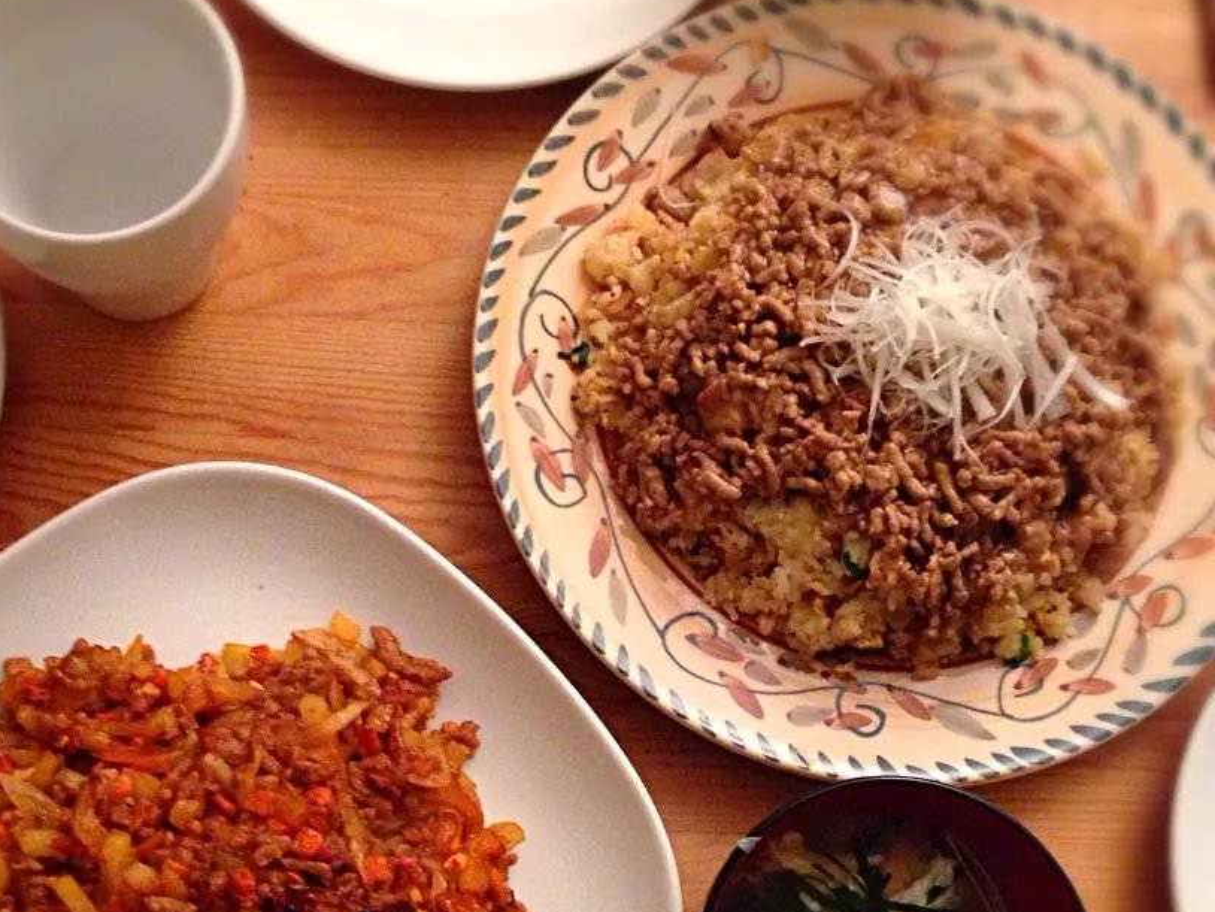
The vector from the shredded white leek garnish @ (953, 327) to the ground meat over rice @ (806, 438) has a length of 0.051 meters.
Width-wise, the ground meat over rice @ (806, 438) comes in at 0.176 meters.
To fit around the shredded white leek garnish, the fingers should spread 0.070 meters.
